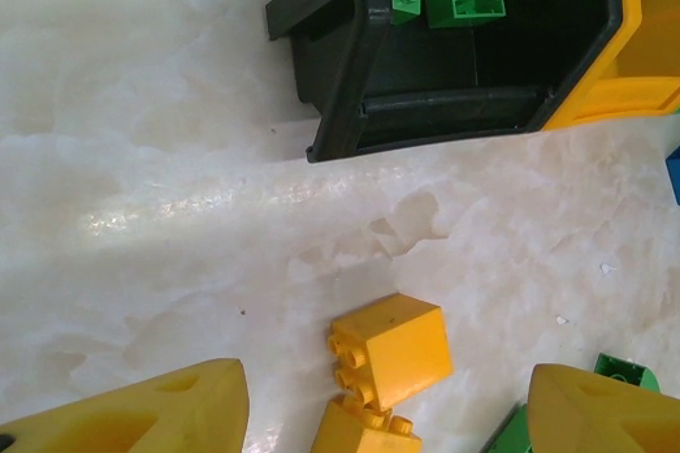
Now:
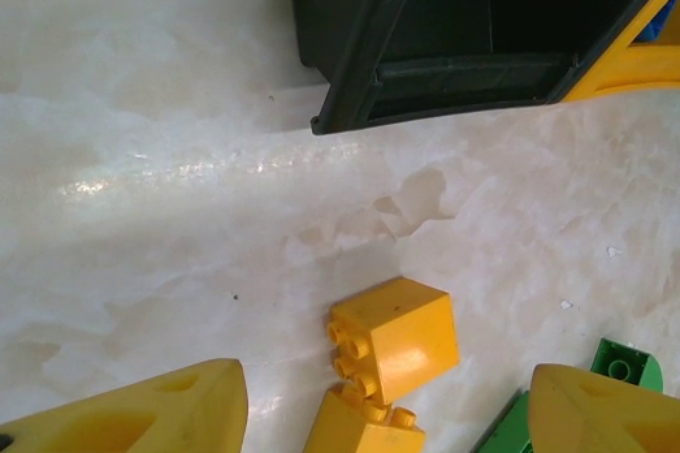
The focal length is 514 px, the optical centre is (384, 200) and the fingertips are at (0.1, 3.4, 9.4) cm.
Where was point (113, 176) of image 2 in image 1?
[133, 203]
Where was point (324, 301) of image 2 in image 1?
[325, 316]
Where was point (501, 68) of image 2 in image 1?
[480, 100]
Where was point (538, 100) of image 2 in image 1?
[519, 129]
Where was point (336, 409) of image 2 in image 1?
[337, 418]
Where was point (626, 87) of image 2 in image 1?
[605, 116]
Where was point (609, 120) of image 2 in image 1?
[596, 143]
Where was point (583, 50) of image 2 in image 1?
[556, 82]
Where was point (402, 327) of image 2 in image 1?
[396, 338]
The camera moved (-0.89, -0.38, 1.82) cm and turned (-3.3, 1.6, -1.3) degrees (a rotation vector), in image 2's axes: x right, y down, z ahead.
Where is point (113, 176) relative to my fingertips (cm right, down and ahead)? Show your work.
In image 1: (133, 203)
Lens distortion: small
Without the rotation = (133, 203) rotated by (3.3, -1.6, 1.3) degrees = (115, 167)
Disparity in y = 167 - 176 = -9 px, too small to triangulate
Estimated depth ~ 16.2 cm
Right of the camera = (x - centre x) * depth / focal length = (113 - 384) * 16.2 / 514 = -8.5 cm
Down from the camera = (y - centre y) * depth / focal length = (176 - 200) * 16.2 / 514 = -0.8 cm
From the fingertips = (right, down, depth) - fingertips = (-8.5, -0.8, 16.2) - (0.1, 3.4, 9.4) = (-8.6, -4.2, 6.8) cm
Between the fingers? no
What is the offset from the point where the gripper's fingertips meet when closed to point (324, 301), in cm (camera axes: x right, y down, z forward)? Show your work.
In image 1: (325, 316)
Lens distortion: small
Without the rotation = (325, 316) rotated by (3.3, -1.6, 1.3) degrees = (309, 284)
Disparity in y = 284 - 301 = -17 px
Pixels from centre = 284 - 200 = 84 px
Depth = (focal length * move down - pixels from centre * move ahead) / disparity = (514 * (-0.38) - 84 * 1.82) / (-17) = (-195.32 - 152.88) / (-17) = -348.2 / (-17) = 20.5 cm
Right of the camera = (x - centre x) * depth / focal length = (324 - 384) * 20.5 / 514 = -2.4 cm
Down from the camera = (y - centre y) * depth / focal length = (301 - 200) * 20.5 / 514 = 4.0 cm
From the fingertips = (right, down, depth) - fingertips = (-2.4, 4.0, 20.5) - (0.1, 3.4, 9.4) = (-2.5, 0.6, 11.1) cm
Between the fingers? no
